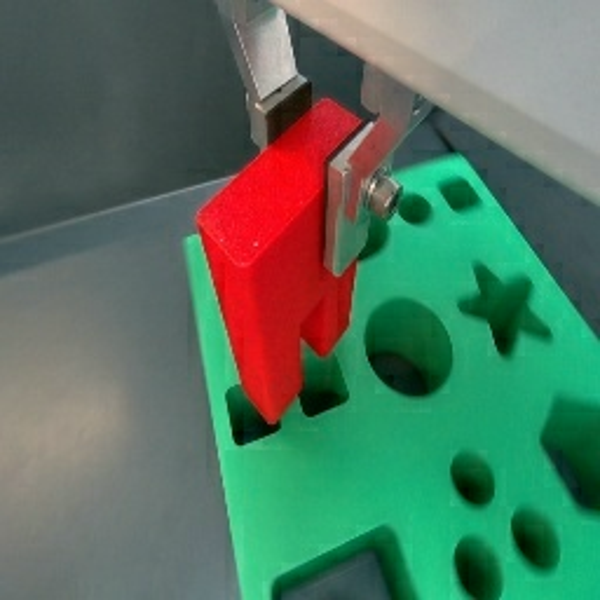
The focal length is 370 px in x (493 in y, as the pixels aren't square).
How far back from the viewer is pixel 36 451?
0.24m

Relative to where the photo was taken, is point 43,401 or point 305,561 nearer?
point 305,561

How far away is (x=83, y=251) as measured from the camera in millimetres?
320

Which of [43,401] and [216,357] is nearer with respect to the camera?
[216,357]

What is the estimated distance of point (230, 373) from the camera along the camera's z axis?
0.21 m

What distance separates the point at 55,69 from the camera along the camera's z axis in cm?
28.0

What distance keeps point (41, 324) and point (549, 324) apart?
0.36 meters

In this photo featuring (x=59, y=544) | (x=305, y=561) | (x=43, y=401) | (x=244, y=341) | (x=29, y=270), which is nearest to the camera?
(x=244, y=341)

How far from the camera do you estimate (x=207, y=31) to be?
0.981 ft

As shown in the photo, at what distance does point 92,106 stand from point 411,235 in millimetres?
268

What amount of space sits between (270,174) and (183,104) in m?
0.24

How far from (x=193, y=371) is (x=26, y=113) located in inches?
8.06

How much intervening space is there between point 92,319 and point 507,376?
294mm

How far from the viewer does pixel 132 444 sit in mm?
243

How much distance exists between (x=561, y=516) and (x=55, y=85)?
0.39 m

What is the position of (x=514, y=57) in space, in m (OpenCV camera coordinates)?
(0.037, -0.031, 0.061)

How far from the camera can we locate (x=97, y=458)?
0.24 meters

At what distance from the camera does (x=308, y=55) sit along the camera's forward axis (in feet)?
1.08

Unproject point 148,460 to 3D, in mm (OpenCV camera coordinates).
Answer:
(-94, 79, 238)

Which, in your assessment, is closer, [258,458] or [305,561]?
[305,561]

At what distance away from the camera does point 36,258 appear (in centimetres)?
31.7

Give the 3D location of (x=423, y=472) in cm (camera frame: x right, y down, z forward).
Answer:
(6.6, 6.6, 18.5)

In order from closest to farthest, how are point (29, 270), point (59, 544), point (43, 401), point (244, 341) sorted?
point (244, 341), point (59, 544), point (43, 401), point (29, 270)
